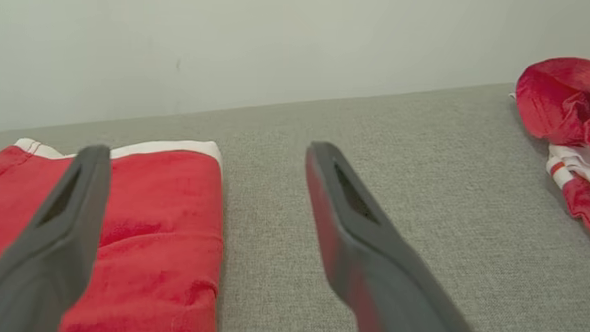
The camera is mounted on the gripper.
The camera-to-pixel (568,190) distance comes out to 0.313 meters.
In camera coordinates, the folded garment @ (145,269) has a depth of 0.237 meters.
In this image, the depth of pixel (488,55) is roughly 0.660 meters.
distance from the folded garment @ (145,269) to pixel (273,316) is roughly 0.069 meters
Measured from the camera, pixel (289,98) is 0.682 meters away.
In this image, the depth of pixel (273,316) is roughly 0.259 meters.
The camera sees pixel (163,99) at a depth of 0.678 meters.
